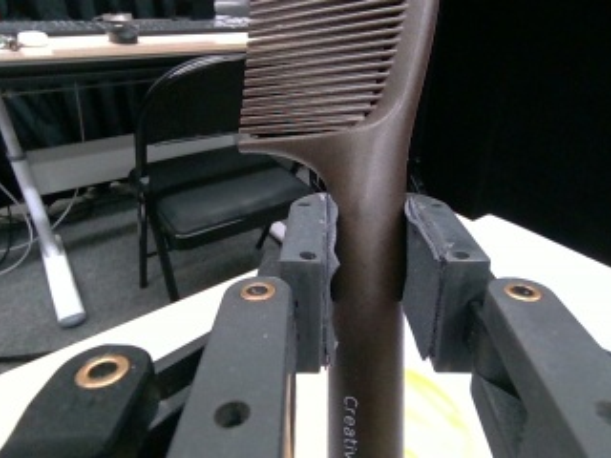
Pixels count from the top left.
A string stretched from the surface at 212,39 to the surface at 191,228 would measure 529 millimeters.
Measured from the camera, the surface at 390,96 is 95 millimeters away.
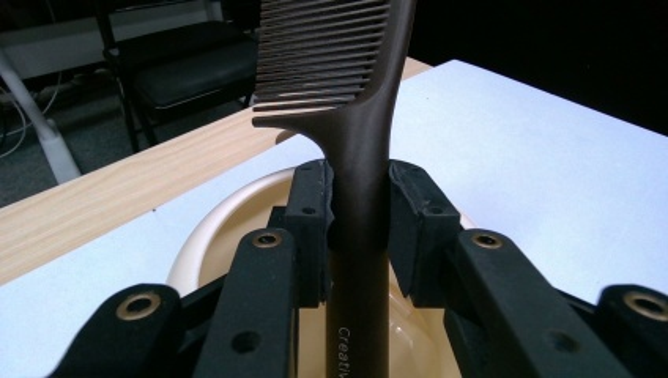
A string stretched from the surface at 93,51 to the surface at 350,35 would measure 1493 millimeters.
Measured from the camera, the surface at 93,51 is 1222 millimeters away.
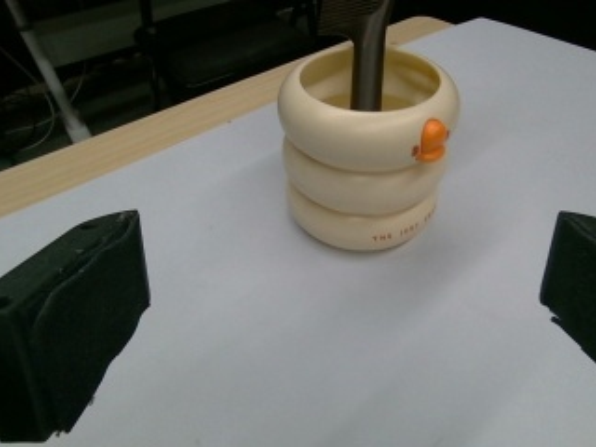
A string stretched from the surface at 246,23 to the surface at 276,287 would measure 1066 millimeters.
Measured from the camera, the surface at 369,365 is 210 millimeters away.
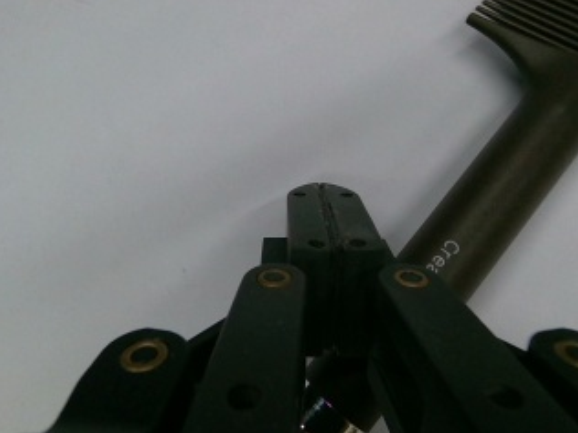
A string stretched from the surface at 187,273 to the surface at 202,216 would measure 17 millimeters.
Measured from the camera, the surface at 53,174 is 134 millimeters away.
